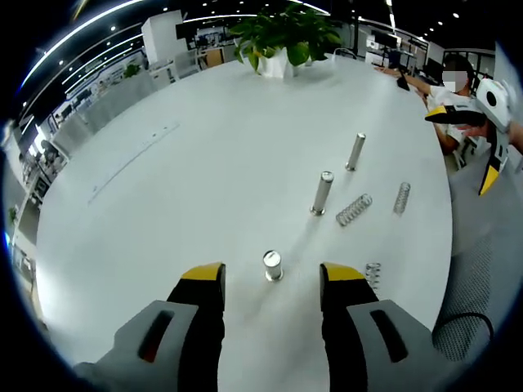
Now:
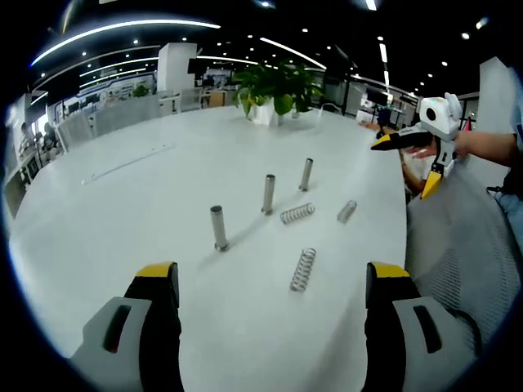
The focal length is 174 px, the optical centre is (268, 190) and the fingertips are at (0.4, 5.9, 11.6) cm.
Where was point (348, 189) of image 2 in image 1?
[396, 162]
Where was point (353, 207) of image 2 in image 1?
[407, 191]
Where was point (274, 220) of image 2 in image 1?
[329, 224]
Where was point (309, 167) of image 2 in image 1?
[359, 146]
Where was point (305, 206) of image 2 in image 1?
[360, 198]
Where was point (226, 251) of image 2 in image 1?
[281, 279]
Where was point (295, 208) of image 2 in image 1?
[351, 204]
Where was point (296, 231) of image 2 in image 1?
[354, 233]
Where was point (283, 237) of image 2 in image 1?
[342, 245]
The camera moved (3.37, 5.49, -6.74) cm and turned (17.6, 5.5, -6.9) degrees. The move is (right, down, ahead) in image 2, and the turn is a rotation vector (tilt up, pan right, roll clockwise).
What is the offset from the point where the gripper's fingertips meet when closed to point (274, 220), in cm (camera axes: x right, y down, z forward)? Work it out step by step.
In image 1: (329, 224)
Lens distortion: small
Without the rotation = (329, 224) rotated by (-17.6, -5.5, 6.9) degrees = (309, 290)
Parallax in y = 290 - 220 = 70 px
Pixels from centre = 290 - 190 = 100 px
Depth = (focal length * move down - pixels from centre * move ahead) / parallax = (174 * 5.49 - 100 * (-6.74)) / 70 = (955.26 - (-674)) / 70 = 1629.26 / 70 = 23.3 cm
Right of the camera ≈ 0.7 cm
Down from the camera ≈ 4.2 cm
Offset = (right, down, depth) - fingertips = (0.7, 4.2, 23.3) - (0.4, 5.9, 11.6) = (0.3, -1.7, 11.7) cm
Between the fingers? no
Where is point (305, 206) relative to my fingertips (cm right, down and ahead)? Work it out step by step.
In image 1: (360, 198)
Lens distortion: small
Without the rotation = (360, 198) rotated by (-17.6, -5.5, 6.9) degrees = (340, 263)
Parallax in y = 263 - 206 = 57 px
Pixels from centre = 263 - 190 = 73 px
Depth = (focal length * move down - pixels from centre * move ahead) / parallax = (174 * 5.49 - 73 * (-6.74)) / 57 = (955.26 - (-492.02)) / 57 = 1447.28 / 57 = 25.4 cm
Right of the camera = (x - centre x) * depth / focal length = (305 - 268) * 25.4 / 174 = 5.4 cm
Down from the camera = (y - centre y) * depth / focal length = (206 - 190) * 25.4 / 174 = 2.3 cm
Offset = (right, down, depth) - fingertips = (5.4, 2.3, 25.4) - (0.4, 5.9, 11.6) = (5.0, -3.6, 13.8) cm
Between the fingers? no
